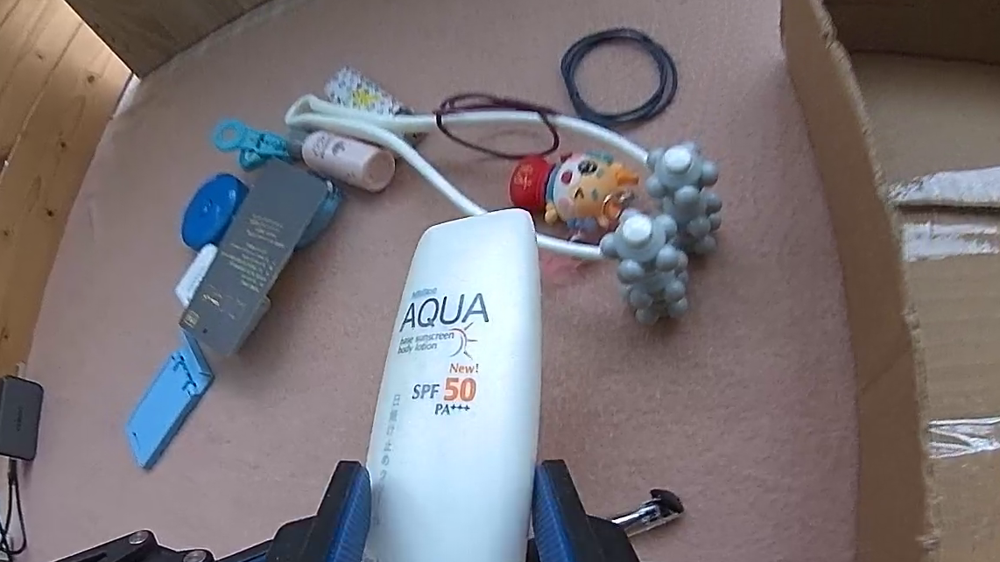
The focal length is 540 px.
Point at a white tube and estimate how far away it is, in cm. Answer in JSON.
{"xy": [453, 446], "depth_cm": 11.8}
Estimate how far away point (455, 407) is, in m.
0.121
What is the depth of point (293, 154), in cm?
27.6
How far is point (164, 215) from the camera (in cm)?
33.8
